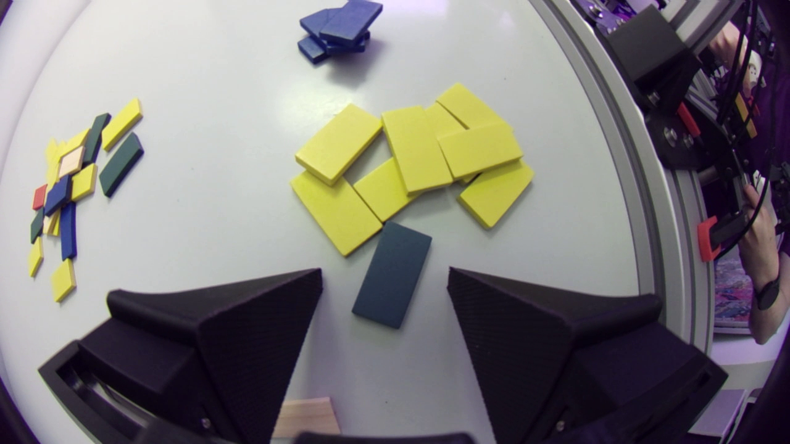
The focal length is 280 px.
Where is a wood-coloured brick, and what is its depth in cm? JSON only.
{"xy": [307, 418], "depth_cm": 9.2}
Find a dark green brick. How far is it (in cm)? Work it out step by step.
Pixel: (392, 274)
Endpoints: (375, 322), (410, 229)
Size in the image = sqrt((410 - 375)^2 + (322 - 229)^2) = 99 px
Real size: about 4.2 cm
Distance from the camera = focal length * real size / size in the image = 280 * 4.2 / 99 = 11.9 cm
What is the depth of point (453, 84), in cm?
15.1
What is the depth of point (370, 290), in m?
0.111
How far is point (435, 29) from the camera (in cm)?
16.7
